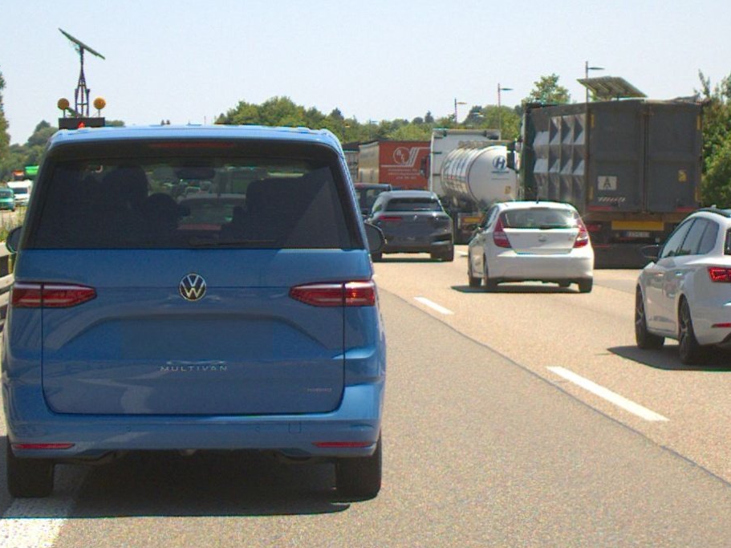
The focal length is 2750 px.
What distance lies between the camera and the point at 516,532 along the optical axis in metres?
12.5

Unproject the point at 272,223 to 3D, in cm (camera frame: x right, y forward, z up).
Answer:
(-44, 1299, 24)

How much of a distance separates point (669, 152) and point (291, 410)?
47361 mm

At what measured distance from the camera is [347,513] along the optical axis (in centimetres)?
1325

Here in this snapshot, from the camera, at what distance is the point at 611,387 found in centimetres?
2178

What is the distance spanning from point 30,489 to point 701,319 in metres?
13.3

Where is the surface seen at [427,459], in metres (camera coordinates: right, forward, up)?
(0.36, 15.98, -1.07)

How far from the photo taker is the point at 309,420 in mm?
12816

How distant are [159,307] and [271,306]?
522 millimetres

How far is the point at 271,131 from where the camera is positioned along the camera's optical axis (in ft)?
43.0

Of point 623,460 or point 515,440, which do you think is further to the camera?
point 515,440

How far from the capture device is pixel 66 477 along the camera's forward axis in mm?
13304

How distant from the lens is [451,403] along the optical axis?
20.3m

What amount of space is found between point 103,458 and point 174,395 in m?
0.44

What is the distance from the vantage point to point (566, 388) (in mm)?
21895

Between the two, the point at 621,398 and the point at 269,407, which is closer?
the point at 269,407

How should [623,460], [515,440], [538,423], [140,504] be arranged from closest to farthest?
1. [140,504]
2. [623,460]
3. [515,440]
4. [538,423]

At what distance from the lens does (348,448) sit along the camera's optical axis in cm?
1277

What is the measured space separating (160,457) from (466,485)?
2.46 meters

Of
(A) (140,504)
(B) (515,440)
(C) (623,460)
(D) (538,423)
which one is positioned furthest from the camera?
(D) (538,423)

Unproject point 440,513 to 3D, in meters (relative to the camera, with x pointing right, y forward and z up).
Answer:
(0.36, 13.22, -1.14)

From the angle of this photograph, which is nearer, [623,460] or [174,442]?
[174,442]

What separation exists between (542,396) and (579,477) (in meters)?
5.85
